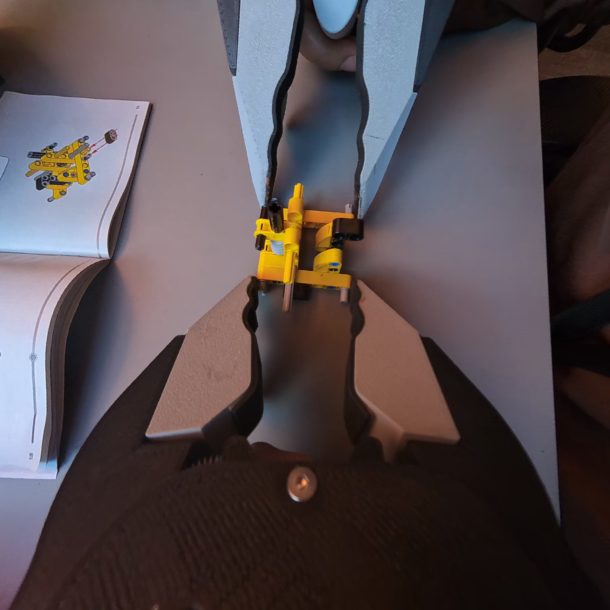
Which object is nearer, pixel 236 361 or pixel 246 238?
pixel 236 361

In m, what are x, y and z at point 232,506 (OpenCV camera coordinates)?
(-0.013, 0.037, 0.047)

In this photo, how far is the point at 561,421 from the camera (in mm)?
144

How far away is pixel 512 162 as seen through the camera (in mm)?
178

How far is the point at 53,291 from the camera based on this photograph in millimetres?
125

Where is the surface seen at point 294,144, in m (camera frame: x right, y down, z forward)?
(-0.008, -0.112, 0.178)

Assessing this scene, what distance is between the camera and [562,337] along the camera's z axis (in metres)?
0.154

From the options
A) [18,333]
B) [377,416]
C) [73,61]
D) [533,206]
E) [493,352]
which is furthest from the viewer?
[73,61]

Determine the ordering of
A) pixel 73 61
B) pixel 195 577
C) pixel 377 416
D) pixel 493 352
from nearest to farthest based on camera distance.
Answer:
pixel 195 577 → pixel 377 416 → pixel 493 352 → pixel 73 61

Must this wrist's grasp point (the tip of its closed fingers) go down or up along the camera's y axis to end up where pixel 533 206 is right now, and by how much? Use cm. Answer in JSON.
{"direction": "up", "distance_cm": 5.0}

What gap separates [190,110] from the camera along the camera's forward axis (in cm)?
18.3

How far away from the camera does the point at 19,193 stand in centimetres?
16.0

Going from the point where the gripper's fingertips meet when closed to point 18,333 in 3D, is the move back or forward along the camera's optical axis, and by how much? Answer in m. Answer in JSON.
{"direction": "back", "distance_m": 0.033}

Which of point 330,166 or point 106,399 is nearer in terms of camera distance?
point 106,399

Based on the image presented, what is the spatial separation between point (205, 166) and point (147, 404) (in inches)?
6.31

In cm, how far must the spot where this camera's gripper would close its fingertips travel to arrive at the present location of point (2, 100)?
24.8

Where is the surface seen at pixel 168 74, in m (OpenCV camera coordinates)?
(-0.101, -0.171, 0.190)

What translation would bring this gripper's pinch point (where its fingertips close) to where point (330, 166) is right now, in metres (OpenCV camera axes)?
(0.017, -0.079, 0.022)

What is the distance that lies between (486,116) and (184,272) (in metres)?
0.239

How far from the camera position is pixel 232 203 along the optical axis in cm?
16.6

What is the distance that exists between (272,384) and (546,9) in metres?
0.356

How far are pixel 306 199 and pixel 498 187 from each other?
0.427 ft

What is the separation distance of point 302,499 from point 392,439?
2.7 centimetres

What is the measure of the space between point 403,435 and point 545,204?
0.734 ft

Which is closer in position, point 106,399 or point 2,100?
point 106,399

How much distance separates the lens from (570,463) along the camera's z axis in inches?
5.36

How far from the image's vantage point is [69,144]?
17.2 centimetres
